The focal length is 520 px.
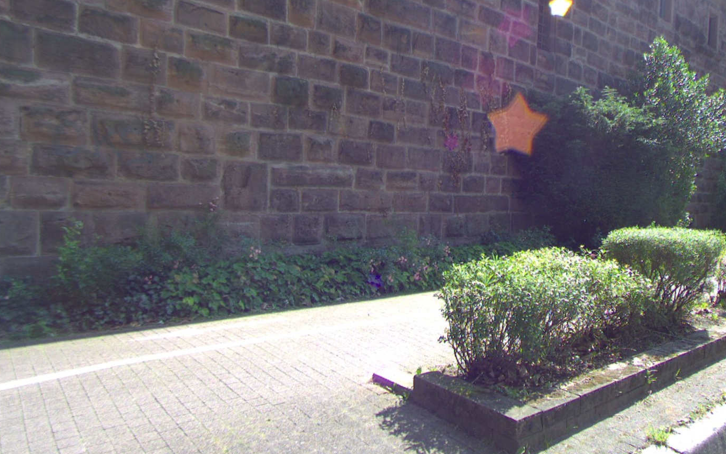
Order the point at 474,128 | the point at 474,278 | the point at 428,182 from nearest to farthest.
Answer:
1. the point at 474,278
2. the point at 428,182
3. the point at 474,128

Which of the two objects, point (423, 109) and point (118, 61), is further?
point (423, 109)

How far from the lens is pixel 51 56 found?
240 inches

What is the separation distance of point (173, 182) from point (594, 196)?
803cm

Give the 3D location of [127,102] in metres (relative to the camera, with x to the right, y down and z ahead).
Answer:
(-2.83, -1.45, 6.54)

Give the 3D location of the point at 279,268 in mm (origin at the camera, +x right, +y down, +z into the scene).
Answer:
(-1018, 483, 6635)

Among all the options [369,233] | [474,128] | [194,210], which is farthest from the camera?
[474,128]

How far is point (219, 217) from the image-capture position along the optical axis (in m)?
7.34

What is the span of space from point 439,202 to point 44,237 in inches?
243

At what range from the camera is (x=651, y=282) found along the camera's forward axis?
4812 millimetres

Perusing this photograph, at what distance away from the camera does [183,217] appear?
7.06 m

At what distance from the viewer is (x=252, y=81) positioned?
744cm

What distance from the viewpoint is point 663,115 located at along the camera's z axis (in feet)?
33.5

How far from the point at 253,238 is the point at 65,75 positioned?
9.63 ft

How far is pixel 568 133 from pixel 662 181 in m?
3.31

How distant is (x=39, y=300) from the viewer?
5.55m

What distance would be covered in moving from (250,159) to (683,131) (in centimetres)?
998

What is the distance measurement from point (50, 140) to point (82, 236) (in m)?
1.09

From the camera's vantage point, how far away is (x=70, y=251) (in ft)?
18.3

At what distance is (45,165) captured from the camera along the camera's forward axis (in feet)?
20.1

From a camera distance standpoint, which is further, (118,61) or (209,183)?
(209,183)

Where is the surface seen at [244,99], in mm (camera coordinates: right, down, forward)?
(-1640, -1722, 7432)

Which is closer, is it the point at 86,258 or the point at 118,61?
the point at 86,258
